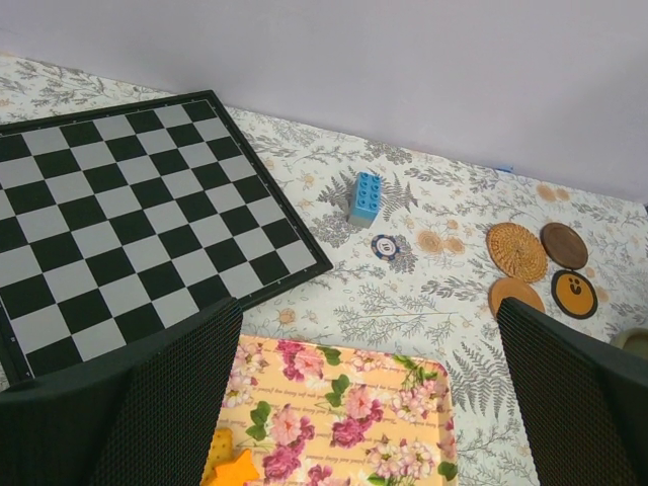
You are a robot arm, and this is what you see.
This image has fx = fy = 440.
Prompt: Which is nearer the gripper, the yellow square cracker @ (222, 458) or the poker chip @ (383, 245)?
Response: the yellow square cracker

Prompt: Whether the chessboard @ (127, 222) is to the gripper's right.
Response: no

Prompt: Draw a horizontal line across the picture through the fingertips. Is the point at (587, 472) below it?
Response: yes

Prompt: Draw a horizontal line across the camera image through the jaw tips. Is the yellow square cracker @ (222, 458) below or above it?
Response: below

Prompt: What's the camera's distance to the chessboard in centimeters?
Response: 46.5 cm

